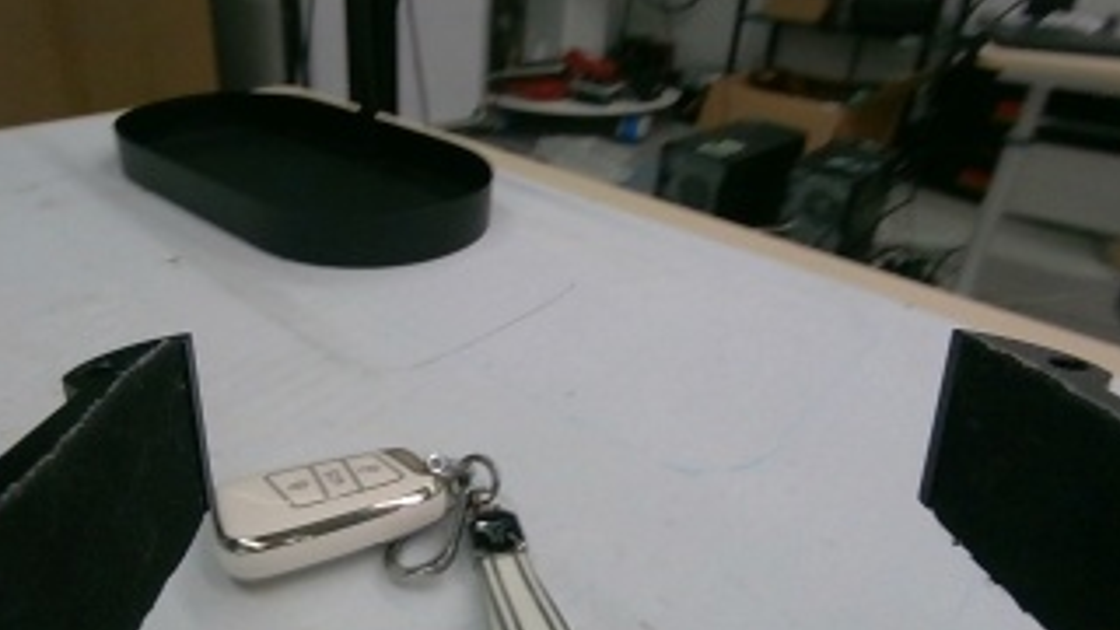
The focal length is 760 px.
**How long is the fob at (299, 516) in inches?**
Somewhere around 2.7 in.

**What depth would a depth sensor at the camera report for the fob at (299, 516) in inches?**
About 8.5 in from the camera.

